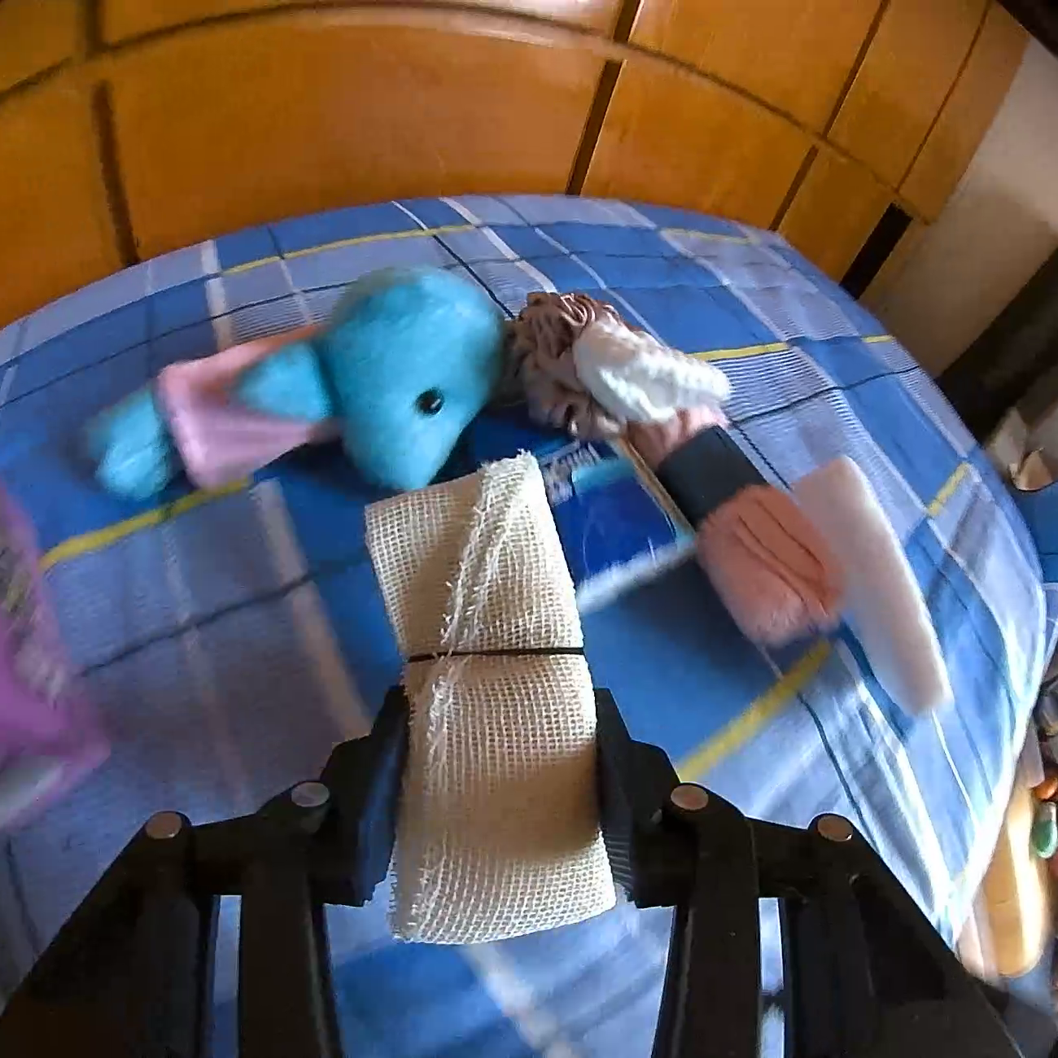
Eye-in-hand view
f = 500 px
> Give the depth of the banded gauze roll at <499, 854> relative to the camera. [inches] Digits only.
3
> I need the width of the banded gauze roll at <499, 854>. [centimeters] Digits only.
4
